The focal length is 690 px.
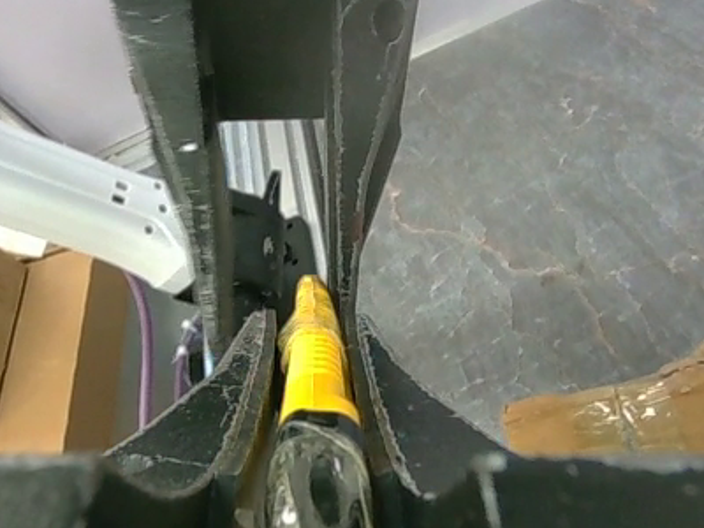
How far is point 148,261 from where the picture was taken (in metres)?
0.440

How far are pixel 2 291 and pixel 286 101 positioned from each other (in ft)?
1.724

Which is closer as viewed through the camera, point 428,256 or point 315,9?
point 315,9

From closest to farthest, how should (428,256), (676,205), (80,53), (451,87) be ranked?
(676,205) < (428,256) < (451,87) < (80,53)

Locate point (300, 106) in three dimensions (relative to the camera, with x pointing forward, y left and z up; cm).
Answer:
(20.6, 1.6, 4.8)

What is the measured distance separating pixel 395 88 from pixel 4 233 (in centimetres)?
63.8

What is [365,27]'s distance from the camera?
0.491ft

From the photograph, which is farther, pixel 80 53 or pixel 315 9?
pixel 80 53

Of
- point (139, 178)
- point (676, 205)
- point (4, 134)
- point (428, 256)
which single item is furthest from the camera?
point (428, 256)

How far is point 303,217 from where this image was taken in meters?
0.645

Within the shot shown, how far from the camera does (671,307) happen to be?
1.572 feet

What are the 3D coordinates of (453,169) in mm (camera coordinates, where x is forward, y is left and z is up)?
(605, -88, 83)

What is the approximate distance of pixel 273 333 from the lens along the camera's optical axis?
0.133 meters

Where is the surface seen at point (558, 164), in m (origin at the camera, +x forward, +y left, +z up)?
(0.565, -0.168, 0.082)

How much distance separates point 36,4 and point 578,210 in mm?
532

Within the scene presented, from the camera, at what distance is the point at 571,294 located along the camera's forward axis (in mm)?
511

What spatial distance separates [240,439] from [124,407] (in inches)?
22.81

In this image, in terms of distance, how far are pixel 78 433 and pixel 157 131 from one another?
48.3 centimetres

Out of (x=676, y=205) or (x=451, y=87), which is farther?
(x=451, y=87)

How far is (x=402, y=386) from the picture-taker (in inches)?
4.06

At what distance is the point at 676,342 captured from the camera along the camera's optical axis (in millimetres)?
467

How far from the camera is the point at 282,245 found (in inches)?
19.41

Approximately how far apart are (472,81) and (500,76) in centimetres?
2.6
